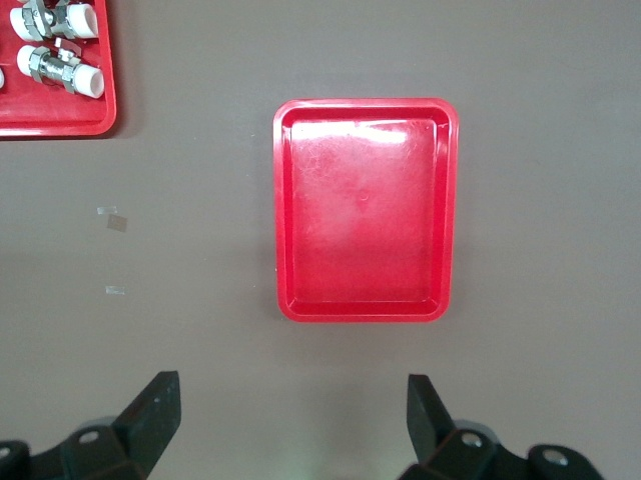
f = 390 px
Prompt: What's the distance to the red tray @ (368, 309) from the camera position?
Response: Looks like 609 mm.

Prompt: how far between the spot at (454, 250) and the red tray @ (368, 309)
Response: I get 164 mm.

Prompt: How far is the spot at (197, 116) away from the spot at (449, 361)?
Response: Around 559 mm.

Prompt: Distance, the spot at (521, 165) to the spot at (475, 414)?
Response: Approximately 421 mm.

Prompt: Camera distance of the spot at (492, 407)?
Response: I'd estimate 655 mm.

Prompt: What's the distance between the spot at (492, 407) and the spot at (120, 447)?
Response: Around 685 mm, point to point.

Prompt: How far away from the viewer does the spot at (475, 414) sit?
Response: Its depth is about 659 mm.

